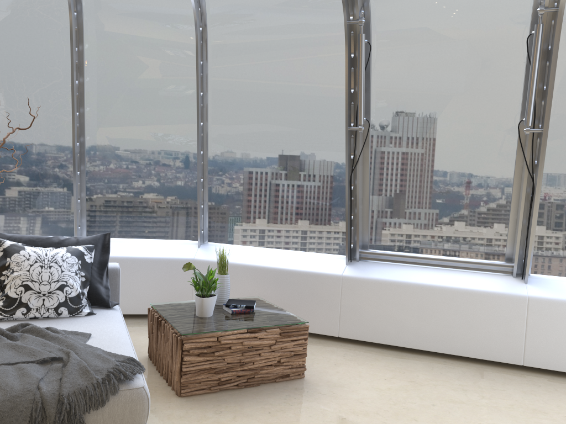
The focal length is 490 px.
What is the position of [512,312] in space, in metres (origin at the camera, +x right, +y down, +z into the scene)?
(1.88, 0.83, 4.01)

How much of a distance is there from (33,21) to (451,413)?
471cm

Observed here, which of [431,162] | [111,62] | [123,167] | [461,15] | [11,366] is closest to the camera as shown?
[11,366]

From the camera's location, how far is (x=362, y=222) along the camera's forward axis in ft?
15.6

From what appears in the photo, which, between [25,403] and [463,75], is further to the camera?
[463,75]

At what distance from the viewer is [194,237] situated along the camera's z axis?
5.51 metres

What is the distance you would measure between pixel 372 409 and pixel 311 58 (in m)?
3.02

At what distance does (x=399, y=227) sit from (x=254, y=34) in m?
2.28

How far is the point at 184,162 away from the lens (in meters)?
5.19

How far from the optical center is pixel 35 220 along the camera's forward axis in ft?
16.7

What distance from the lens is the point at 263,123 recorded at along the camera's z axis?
191 inches

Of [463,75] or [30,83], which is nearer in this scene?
[463,75]

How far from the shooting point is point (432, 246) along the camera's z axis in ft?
15.3

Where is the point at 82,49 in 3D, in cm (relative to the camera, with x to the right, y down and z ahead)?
(-189, -153, 461)

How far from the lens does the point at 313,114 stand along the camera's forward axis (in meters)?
4.66

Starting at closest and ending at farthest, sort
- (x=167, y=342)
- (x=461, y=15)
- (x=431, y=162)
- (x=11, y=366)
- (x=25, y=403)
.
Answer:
(x=25, y=403) → (x=11, y=366) → (x=167, y=342) → (x=461, y=15) → (x=431, y=162)

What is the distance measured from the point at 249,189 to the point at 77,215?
5.72ft

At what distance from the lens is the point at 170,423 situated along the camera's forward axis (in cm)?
284

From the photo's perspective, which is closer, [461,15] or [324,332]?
[461,15]

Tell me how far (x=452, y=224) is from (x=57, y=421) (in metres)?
3.60

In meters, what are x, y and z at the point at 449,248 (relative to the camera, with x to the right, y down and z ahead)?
(1.56, 0.35, 4.61)

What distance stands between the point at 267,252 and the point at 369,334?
4.37 ft

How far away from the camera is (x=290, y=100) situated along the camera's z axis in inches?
185
